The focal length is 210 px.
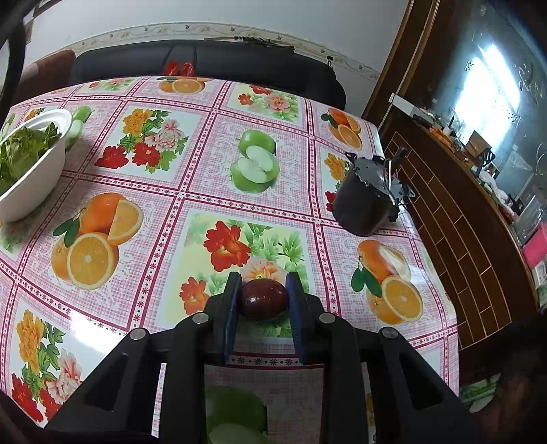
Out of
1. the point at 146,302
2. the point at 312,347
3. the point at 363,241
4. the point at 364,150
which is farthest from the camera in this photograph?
the point at 364,150

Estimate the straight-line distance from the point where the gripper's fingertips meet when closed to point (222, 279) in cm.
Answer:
2.6

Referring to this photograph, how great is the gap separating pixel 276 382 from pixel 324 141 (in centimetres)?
26.4

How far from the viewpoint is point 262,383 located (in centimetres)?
9.4

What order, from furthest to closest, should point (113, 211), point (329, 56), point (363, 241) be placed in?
point (329, 56), point (363, 241), point (113, 211)

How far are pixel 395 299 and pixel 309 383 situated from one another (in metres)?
0.10

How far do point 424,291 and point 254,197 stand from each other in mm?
188

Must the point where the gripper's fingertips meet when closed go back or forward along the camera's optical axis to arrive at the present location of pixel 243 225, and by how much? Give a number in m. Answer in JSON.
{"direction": "forward", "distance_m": 0.037}

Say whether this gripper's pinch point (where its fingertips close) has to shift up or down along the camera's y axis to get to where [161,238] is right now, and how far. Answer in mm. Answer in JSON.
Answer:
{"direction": "up", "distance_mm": 24}

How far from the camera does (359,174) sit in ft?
0.53

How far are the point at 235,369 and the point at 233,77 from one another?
3.892ft

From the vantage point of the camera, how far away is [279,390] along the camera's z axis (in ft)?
0.30

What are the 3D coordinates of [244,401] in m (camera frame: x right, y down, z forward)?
(-0.010, 0.097, 0.085)

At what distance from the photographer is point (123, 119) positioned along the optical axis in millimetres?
188

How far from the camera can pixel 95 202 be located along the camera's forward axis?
14.1cm

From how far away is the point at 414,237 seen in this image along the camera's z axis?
0.20 meters

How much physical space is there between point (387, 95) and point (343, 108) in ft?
1.03

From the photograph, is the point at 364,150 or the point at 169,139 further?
the point at 364,150

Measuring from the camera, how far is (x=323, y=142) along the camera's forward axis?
0.825ft

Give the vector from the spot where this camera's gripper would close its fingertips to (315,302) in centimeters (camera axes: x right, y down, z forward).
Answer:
(2.4, 0.1, -4.0)

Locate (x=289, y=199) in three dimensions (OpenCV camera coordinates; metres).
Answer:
(0.025, -0.024, 0.198)

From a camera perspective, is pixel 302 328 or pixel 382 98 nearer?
pixel 302 328

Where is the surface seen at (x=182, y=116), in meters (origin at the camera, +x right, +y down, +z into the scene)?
(-0.093, -0.124, 0.209)

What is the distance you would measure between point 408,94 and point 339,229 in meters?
1.09

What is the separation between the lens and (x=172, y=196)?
0.17 meters

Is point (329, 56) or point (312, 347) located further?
point (329, 56)

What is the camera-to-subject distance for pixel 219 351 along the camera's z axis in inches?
2.46
